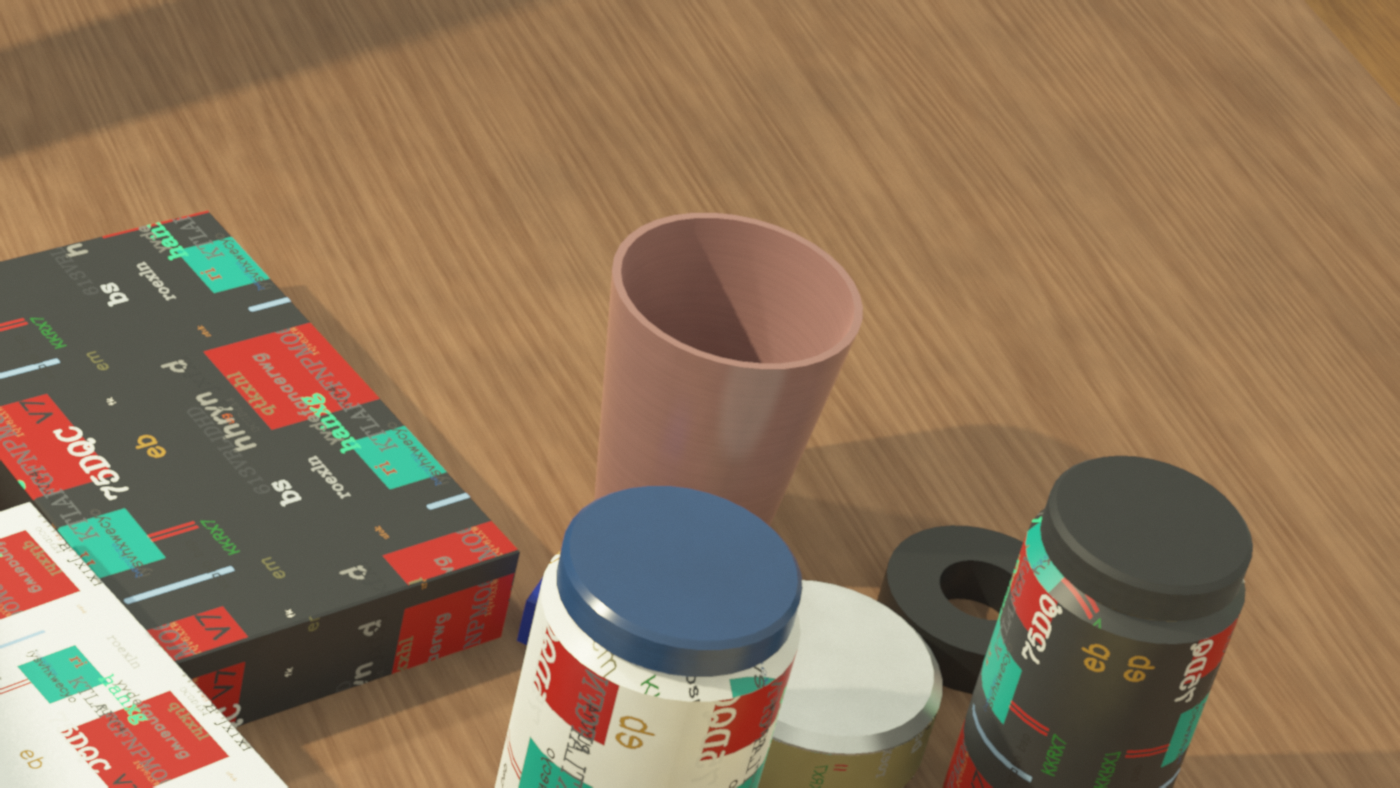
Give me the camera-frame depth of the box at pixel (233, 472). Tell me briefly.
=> It's about 1.25m away.
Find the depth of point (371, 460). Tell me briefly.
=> About 1.27m.
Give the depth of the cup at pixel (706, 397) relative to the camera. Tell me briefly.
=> 1.25m, roughly.
